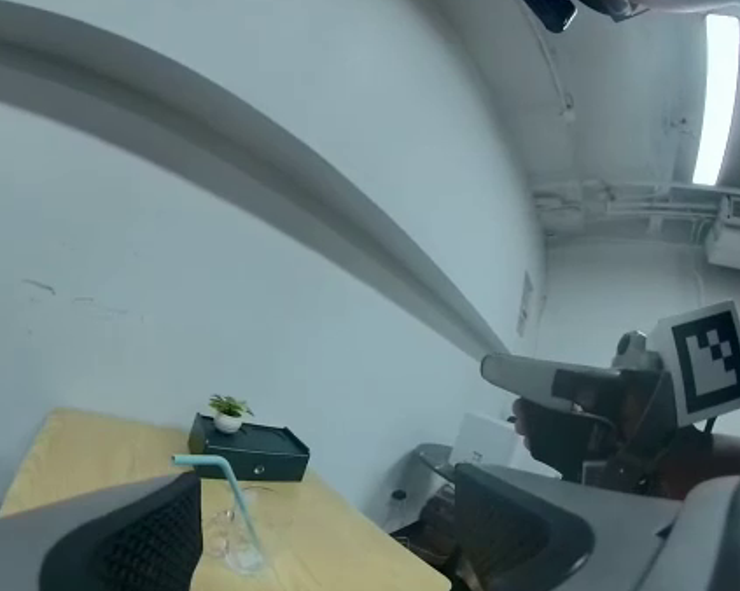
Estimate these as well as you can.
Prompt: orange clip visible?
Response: No

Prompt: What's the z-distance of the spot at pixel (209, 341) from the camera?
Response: 56.7 cm

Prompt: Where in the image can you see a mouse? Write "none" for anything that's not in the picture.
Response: none

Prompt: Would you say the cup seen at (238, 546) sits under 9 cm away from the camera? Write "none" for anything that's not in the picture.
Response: No

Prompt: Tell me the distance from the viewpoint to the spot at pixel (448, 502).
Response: 141.4 cm

